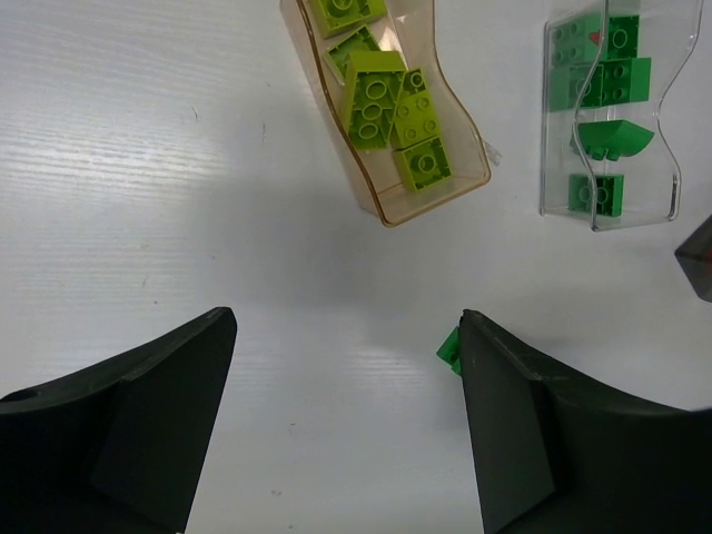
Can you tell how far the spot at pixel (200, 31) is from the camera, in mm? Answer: approximately 279mm
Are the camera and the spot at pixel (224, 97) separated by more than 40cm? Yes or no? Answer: no
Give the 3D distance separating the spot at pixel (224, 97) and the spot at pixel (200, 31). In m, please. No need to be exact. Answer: approximately 0.04m
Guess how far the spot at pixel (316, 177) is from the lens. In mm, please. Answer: approximately 320mm
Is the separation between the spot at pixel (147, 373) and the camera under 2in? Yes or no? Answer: no
